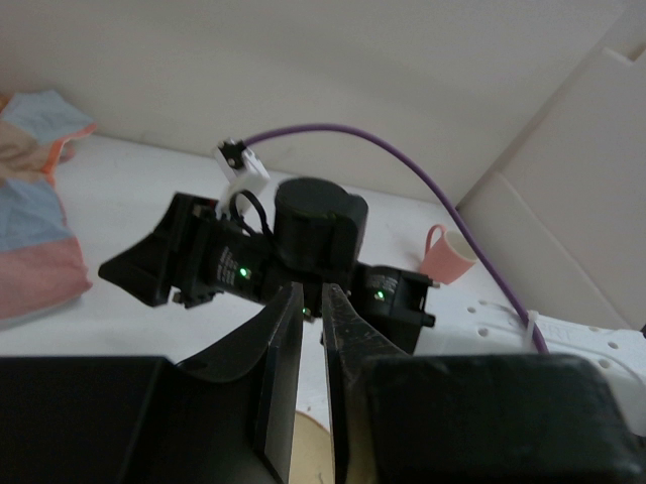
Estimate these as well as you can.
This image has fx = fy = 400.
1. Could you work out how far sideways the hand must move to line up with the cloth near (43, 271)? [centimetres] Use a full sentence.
I need to move sideways to line up with the cloth near (43, 271), and the move is 31 cm left.
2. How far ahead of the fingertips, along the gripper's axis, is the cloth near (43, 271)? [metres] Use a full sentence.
Ignoring sideways offset, the cloth near (43, 271) is ahead of the fingertips along the tool axis by 0.17 m.
